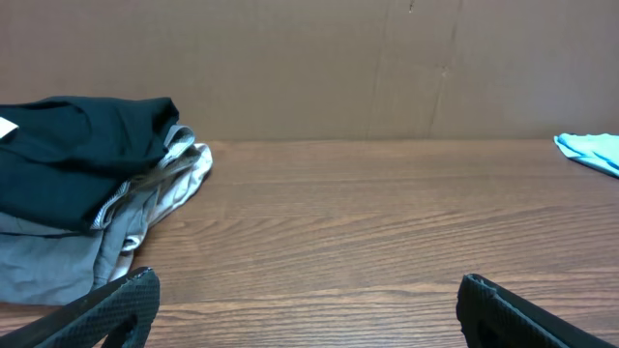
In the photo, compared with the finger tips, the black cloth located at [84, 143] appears higher.
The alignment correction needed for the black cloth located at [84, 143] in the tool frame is 20 cm left and 3 cm down.
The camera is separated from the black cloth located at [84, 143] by 28 cm.
